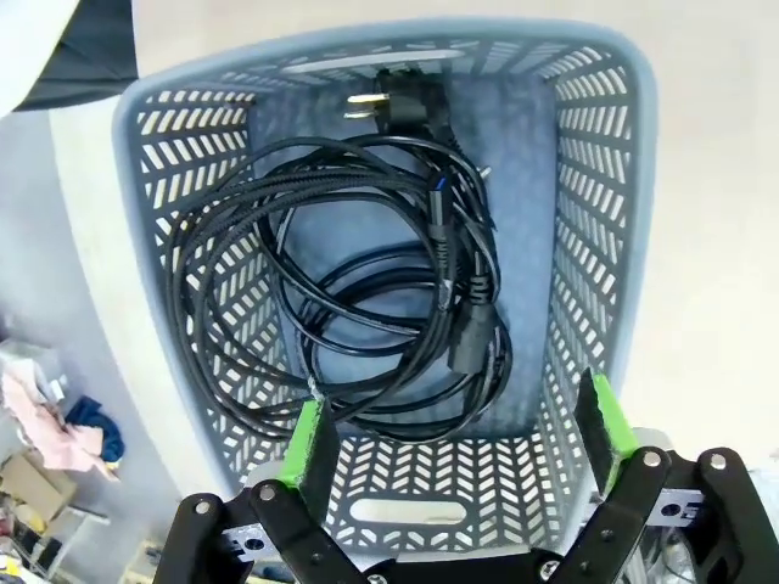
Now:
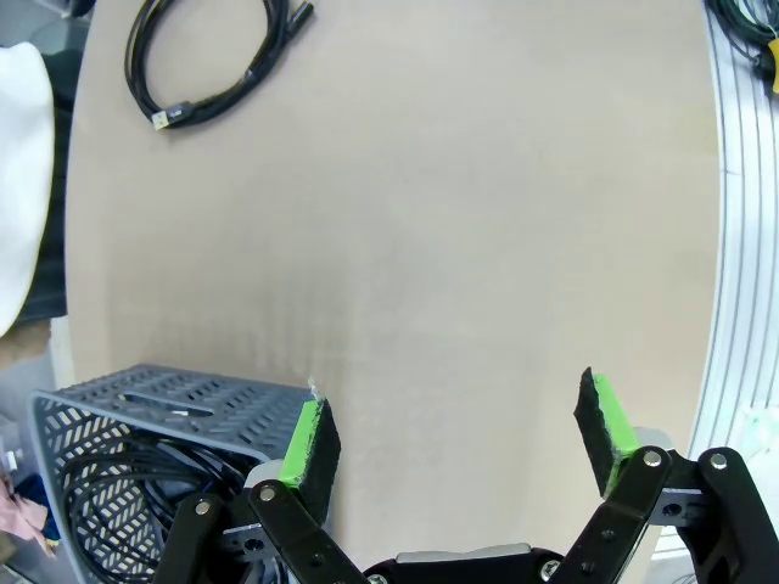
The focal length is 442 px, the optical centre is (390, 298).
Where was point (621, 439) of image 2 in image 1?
on the gripper
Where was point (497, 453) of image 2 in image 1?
[726, 144]
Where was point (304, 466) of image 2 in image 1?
on the gripper
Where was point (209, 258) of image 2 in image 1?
out of view
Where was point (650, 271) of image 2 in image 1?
out of view
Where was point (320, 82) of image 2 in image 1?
out of view
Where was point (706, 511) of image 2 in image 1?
on the gripper
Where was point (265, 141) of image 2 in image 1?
out of view
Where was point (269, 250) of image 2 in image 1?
out of view
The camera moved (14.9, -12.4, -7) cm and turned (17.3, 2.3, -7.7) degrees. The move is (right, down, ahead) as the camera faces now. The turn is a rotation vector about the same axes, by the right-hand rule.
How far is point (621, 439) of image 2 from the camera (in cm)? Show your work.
Same point in image 1: it moves with the camera, so can't triangulate
Estimated depth ≈ 10.0 cm
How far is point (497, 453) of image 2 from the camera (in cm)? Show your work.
Same point in image 1: (726, 144)
Lens distortion: too large to triangulate
Estimated depth ≈ 32.8 cm
